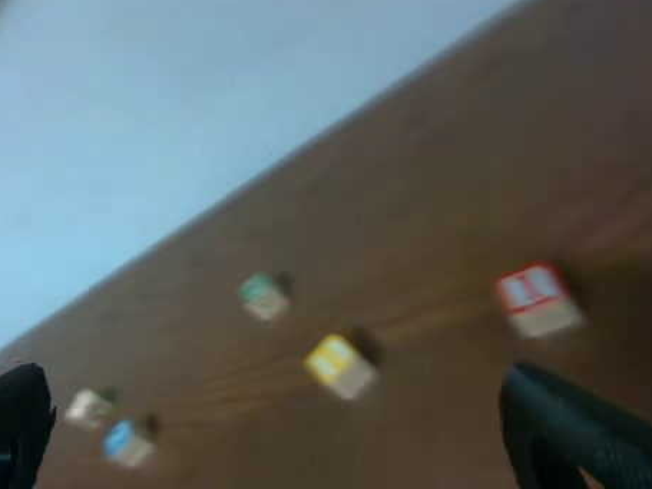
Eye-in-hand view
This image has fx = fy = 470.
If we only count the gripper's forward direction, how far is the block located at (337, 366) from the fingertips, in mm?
191 millimetres.
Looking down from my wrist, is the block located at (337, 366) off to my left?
No.
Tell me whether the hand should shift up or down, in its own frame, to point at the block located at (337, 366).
Down.
